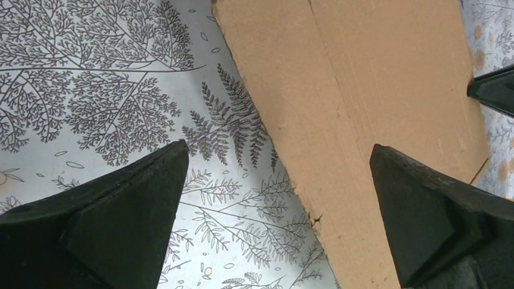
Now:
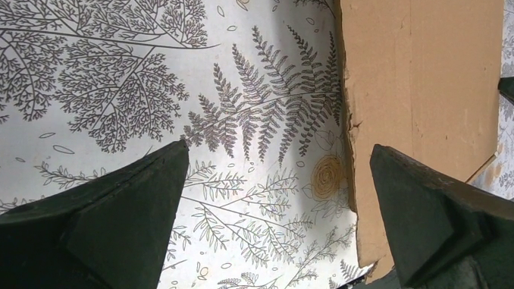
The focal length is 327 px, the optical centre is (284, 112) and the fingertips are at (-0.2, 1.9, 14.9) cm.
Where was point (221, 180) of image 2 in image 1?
[217, 186]
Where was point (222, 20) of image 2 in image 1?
[206, 43]
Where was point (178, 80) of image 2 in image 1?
[170, 99]
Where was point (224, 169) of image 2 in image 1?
[219, 176]
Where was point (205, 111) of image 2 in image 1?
[197, 125]
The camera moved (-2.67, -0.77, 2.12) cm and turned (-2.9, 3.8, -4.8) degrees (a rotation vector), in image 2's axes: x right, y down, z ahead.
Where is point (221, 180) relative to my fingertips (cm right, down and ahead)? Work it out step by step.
In image 1: (217, 186)
Lens distortion: small
Without the rotation = (217, 186) rotated by (2.9, -3.8, 4.8) degrees = (189, 163)
Shift in x = 189 − 221 = -32 px
Pixels from centre = 189 − 284 = -95 px
Depth = (focal length × move right − pixels from centre × move ahead) / shift = (327 × (-2.67) − (-95) × 2.12) / (-32) = (-873.09 − (-201.4)) / (-32) = -671.69 / (-32) = 21.0 cm
Right of the camera = (x − centre x) × depth / focal length = (221 − 284) × 21.0 / 327 = -4.0 cm
Down from the camera = (y − centre y) × depth / focal length = (180 − 112) × 21.0 / 327 = 4.4 cm
From the fingertips = (right, down, depth) − fingertips = (-4.0, 4.4, 21.0) − (-0.2, 1.9, 14.9) = (-3.8, 2.5, 6.1) cm
Is that point where the fingertips would close? no
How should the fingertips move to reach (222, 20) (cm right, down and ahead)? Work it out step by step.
In image 1: (206, 43)
Lens distortion: small
Without the rotation = (206, 43) rotated by (2.9, -3.8, 4.8) degrees = (189, 17)
Shift in x = 189 − 222 = -33 px
Pixels from centre = 189 − 284 = -95 px
Depth = (focal length × move right − pixels from centre × move ahead) / shift = (327 × (-2.67) − (-95) × 2.12) / (-33) = (-873.09 − (-201.4)) / (-33) = -671.69 / (-33) = 20.4 cm
Right of the camera = (x − centre x) × depth / focal length = (222 − 284) × 20.4 / 327 = -3.9 cm
Down from the camera = (y − centre y) × depth / focal length = (20 − 112) × 20.4 / 327 = -5.7 cm
From the fingertips = (right, down, depth) − fingertips = (-3.9, -5.7, 20.4) − (-0.2, 1.9, 14.9) = (-3.7, -7.6, 5.5) cm
Is that point where the fingertips would close? no
